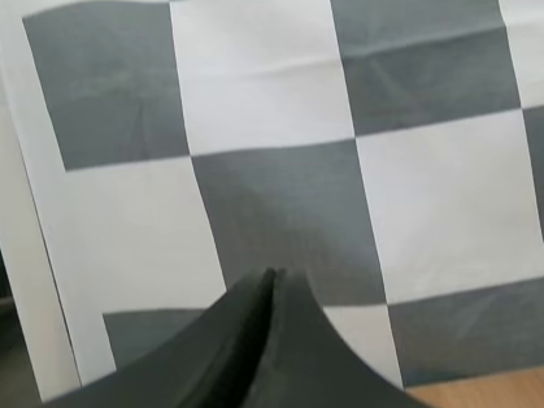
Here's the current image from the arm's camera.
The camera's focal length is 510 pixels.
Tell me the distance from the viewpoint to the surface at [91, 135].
51.8 cm

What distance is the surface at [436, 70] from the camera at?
44.5 cm

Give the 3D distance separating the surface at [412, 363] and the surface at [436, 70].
27.1 cm

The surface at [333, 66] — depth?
45.9 cm

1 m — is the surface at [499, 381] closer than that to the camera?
yes

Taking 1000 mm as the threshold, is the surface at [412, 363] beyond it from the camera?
no

